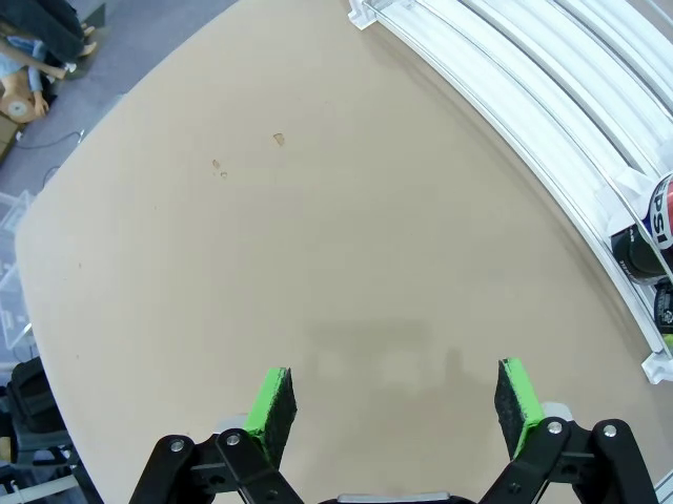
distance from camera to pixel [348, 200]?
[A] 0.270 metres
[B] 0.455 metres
[A]
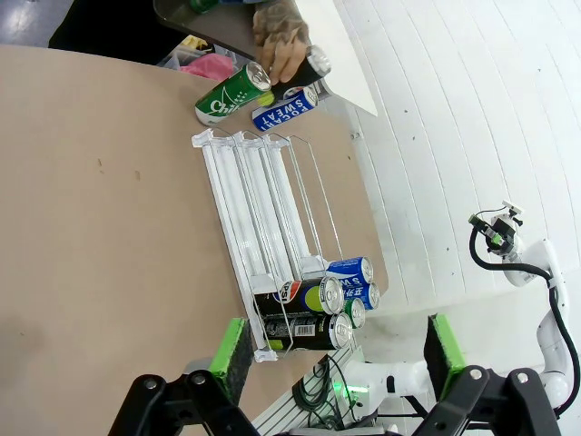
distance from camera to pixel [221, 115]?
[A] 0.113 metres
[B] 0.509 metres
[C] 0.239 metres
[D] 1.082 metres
[B]
